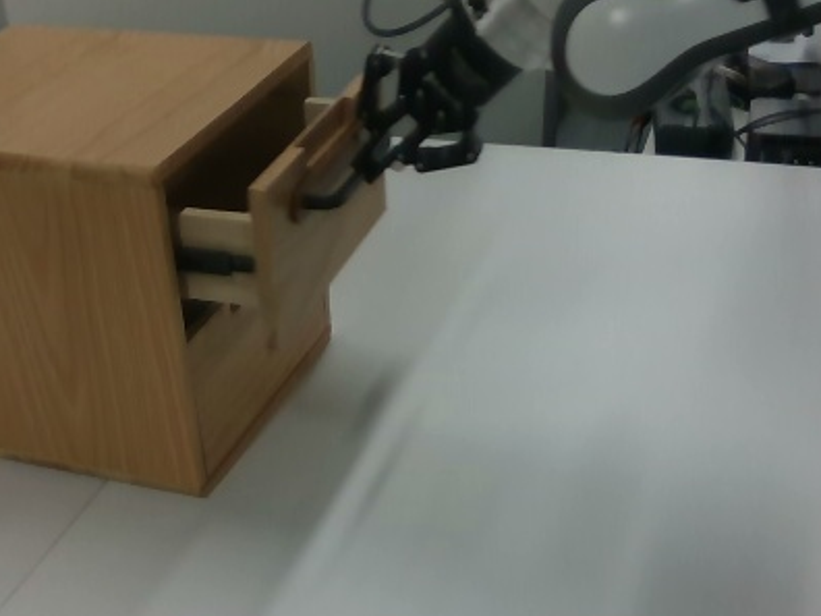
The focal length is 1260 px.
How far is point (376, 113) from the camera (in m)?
1.12
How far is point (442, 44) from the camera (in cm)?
104.4
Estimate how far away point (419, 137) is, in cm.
111.0
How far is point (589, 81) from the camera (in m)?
0.90
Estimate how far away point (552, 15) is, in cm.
98.6
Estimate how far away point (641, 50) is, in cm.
87.4
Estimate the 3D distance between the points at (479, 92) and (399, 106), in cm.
7.9
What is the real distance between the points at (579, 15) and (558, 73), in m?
0.05
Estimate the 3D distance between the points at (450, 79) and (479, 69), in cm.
2.6
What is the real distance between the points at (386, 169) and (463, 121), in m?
0.09
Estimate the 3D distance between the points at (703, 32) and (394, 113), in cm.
31.1
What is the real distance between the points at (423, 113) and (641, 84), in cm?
25.6
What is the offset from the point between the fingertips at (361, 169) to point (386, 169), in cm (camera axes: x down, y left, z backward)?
0.4, -2.2, 1.5
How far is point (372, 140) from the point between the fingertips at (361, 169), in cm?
3.6
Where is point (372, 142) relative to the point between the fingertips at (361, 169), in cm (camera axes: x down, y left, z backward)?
-1.6, -0.8, 3.3
